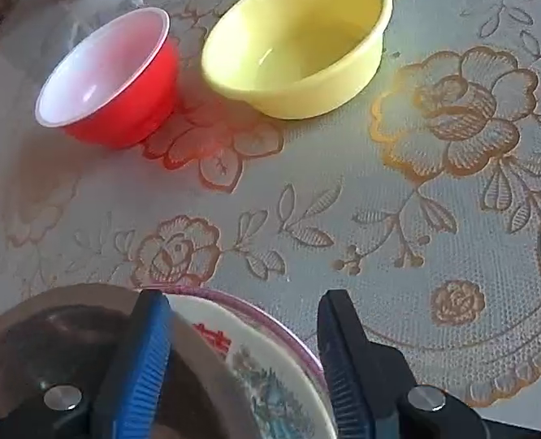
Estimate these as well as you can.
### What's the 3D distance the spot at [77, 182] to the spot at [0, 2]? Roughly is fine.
227 centimeters

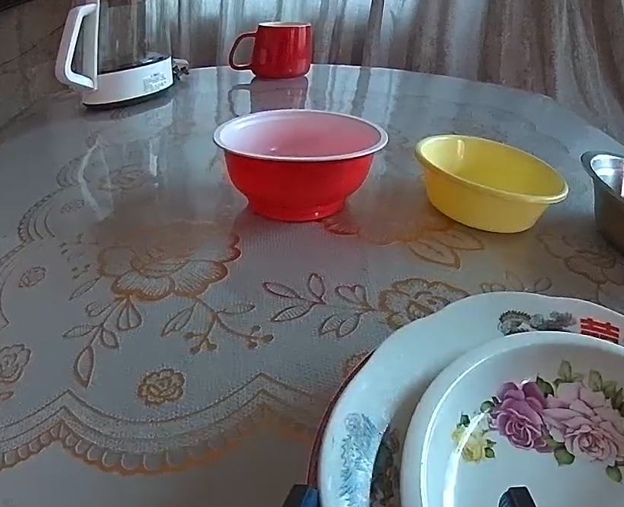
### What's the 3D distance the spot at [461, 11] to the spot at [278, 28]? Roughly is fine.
127 centimeters

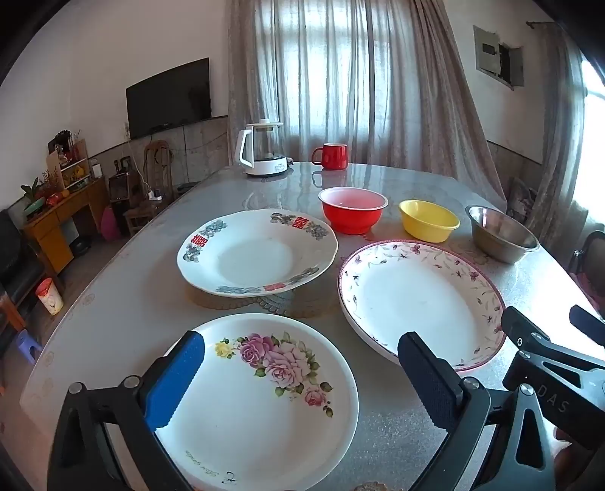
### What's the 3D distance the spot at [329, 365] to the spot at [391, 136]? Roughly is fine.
193 centimeters

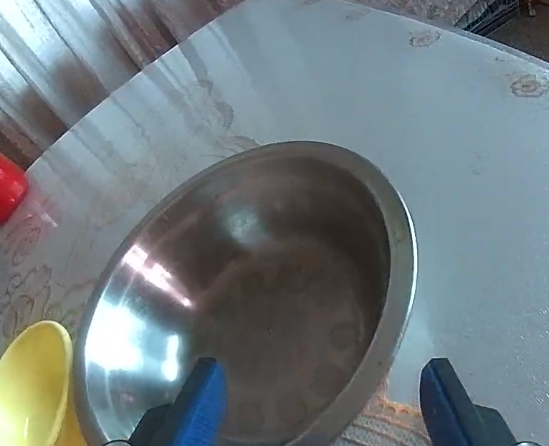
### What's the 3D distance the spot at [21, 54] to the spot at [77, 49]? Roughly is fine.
23 centimeters

